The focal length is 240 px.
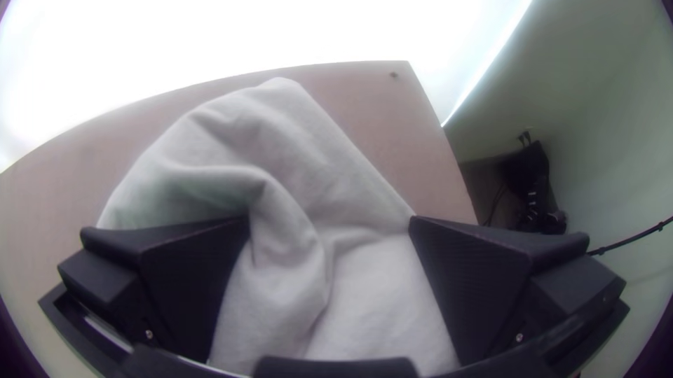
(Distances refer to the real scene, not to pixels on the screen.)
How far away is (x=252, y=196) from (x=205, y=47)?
0.29 m

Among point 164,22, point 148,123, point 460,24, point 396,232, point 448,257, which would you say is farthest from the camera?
point 460,24

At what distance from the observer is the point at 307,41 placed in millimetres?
321

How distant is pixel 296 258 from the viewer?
0.08 m

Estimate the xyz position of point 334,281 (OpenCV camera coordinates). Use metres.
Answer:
(-0.001, 0.047, 0.084)

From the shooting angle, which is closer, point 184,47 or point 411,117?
point 411,117

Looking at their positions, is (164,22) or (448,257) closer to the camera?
(448,257)

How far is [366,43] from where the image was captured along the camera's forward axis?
0.34 m

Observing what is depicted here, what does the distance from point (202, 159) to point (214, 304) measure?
0.06m

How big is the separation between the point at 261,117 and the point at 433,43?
0.38m

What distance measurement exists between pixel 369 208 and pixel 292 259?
36 mm

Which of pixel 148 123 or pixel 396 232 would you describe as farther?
pixel 148 123

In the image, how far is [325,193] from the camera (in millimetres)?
90

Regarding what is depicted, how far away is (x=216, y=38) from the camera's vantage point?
0.27 meters

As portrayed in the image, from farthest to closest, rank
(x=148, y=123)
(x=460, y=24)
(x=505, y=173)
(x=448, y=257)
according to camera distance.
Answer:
(x=505, y=173)
(x=460, y=24)
(x=148, y=123)
(x=448, y=257)

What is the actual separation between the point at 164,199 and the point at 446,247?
10.1 centimetres

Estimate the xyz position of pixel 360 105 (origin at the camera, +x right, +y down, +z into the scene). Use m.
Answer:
(0.016, -0.038, 0.163)

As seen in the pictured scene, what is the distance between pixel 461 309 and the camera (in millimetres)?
60

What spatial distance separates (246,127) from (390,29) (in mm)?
324

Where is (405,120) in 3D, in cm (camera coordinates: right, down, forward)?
(4.8, -2.8, 16.2)

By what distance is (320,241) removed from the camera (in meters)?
0.09

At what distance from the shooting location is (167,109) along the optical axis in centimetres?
14.6

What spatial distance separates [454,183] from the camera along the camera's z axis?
0.481 feet
